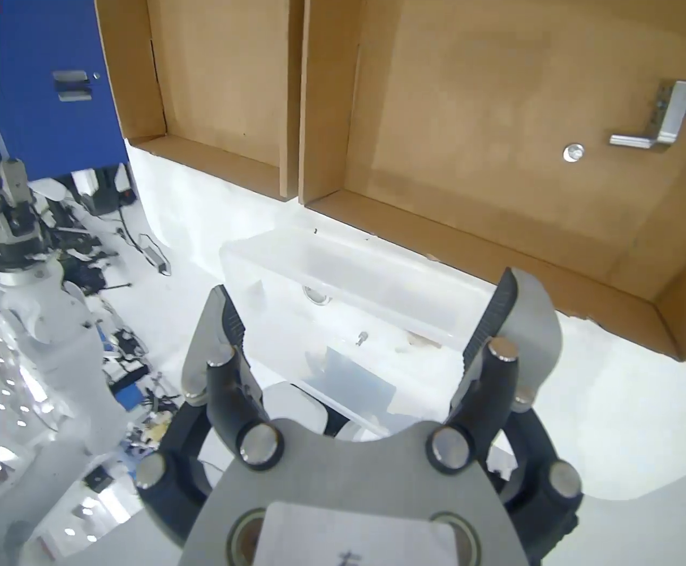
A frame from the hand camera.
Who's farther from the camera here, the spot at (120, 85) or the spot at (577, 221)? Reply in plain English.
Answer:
the spot at (120, 85)
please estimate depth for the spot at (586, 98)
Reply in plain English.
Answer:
It's roughly 6.0 inches from the lens.
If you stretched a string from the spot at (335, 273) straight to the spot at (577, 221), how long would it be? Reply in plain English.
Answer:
Estimated: 8.1 inches.
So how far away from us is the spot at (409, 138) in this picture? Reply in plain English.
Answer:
Approximately 8.8 inches.
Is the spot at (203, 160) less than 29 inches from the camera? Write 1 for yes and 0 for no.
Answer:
1
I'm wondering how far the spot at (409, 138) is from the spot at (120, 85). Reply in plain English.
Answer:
The distance is about 15.7 inches.
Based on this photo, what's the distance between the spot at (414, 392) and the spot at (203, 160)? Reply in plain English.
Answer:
I get 17.2 inches.
